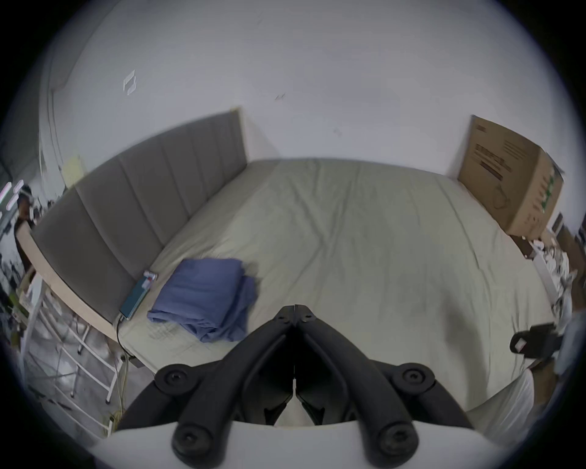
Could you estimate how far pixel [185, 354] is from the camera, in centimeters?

25

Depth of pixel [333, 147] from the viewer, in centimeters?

96

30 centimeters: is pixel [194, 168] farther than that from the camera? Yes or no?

Yes.

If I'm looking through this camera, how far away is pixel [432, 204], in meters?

0.58

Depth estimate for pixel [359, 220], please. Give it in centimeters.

52

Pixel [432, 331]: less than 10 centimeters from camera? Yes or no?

No.

